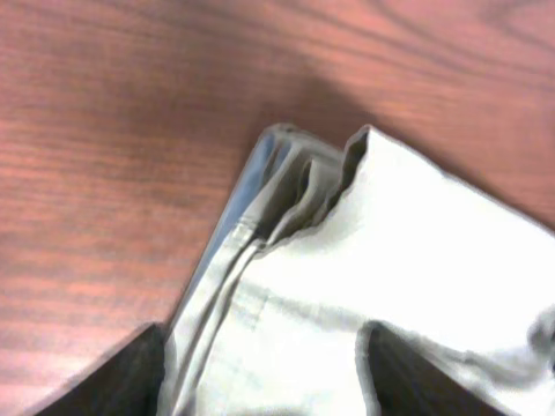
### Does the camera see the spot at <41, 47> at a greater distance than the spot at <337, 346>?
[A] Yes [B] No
[B] No

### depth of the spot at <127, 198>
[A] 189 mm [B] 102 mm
[A] 189 mm

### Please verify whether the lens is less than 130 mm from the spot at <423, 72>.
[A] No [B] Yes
[A] No

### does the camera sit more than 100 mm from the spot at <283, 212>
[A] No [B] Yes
[B] Yes

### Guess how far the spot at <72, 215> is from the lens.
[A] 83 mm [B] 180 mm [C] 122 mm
[B] 180 mm

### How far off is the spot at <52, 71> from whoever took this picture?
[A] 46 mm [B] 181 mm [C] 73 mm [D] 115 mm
[B] 181 mm

